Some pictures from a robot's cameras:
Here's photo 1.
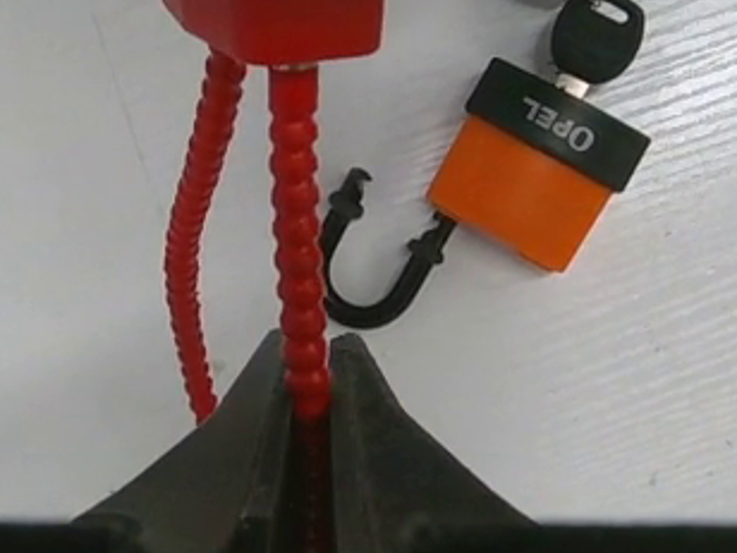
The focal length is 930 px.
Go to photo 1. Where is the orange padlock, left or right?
right
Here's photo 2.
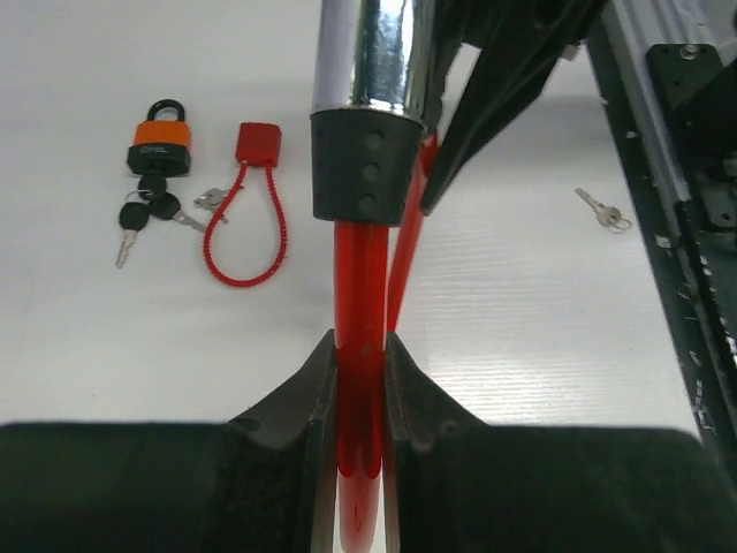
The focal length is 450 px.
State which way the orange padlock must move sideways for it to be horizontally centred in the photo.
right
